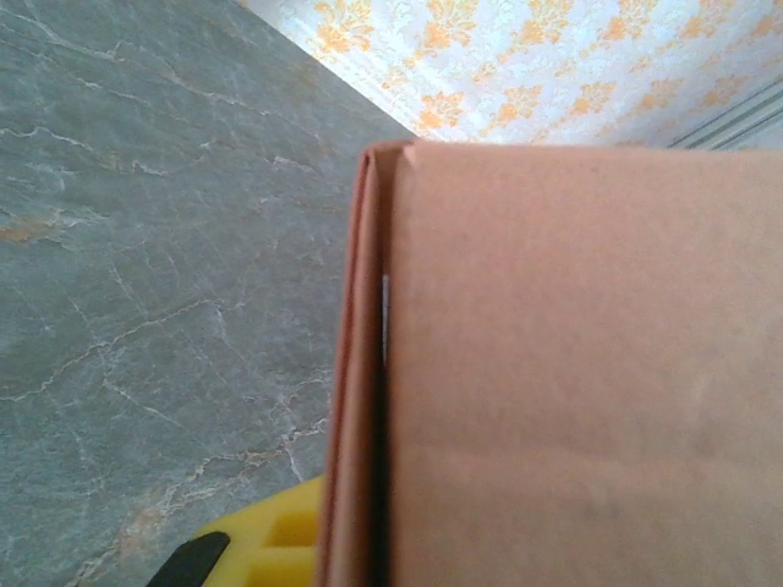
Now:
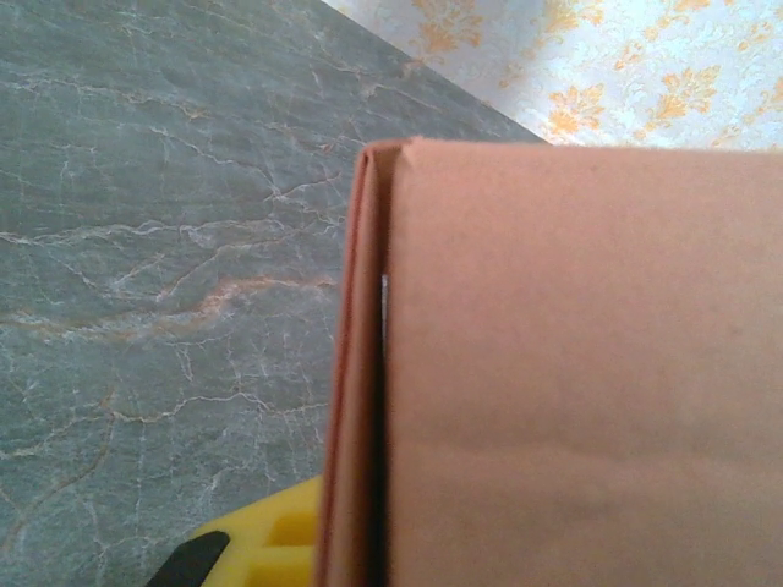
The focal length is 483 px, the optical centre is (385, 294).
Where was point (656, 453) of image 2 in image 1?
moved
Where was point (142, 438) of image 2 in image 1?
out of view
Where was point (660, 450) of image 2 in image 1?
moved
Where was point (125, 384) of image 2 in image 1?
out of view
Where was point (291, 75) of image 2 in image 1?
out of view
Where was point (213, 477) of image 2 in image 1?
out of view
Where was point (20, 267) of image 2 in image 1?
out of view
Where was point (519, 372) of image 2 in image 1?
moved
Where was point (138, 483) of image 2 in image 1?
out of view
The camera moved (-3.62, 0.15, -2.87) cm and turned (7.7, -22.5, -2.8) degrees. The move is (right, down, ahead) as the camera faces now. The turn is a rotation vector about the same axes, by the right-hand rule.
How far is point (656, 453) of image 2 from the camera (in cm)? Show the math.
In image 1: it moved, so can't triangulate
Estimated depth ≈ 3.0 cm
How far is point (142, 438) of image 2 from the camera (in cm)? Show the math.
In image 1: out of view, so can't triangulate
Estimated depth ≈ 13.7 cm
